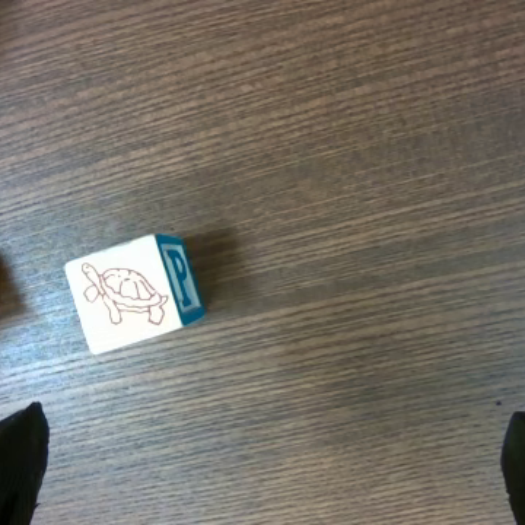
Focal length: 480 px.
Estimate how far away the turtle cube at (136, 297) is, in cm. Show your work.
Real size ≈ 2.9 cm
Opposite edges: (120, 246), (150, 337)
Size in the image = √((150 − 120)² + (337 − 246)²) = 96 px
Depth = focal length × real size ÷ size in the image = 480 × 2.9 ÷ 96 = 14.5 cm
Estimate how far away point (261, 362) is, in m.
0.17
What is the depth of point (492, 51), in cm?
16.1
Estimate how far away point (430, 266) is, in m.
0.16
